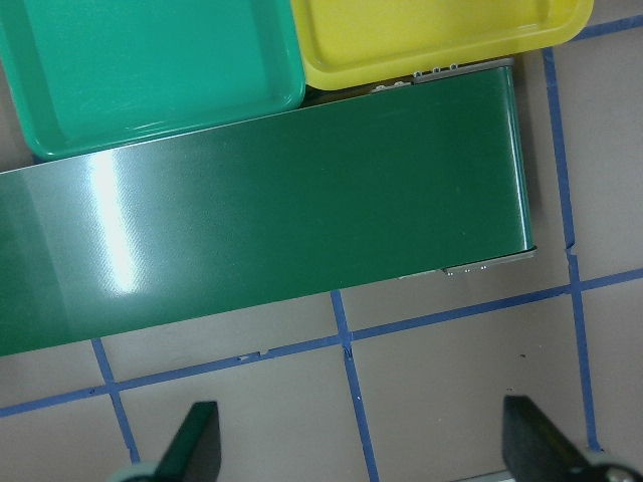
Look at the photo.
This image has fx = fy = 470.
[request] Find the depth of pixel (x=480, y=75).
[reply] Approximately 36.6 centimetres.
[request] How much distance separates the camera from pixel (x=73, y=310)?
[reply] 39.0 centimetres or so.
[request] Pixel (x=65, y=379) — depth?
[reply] It's about 48.1 centimetres away.
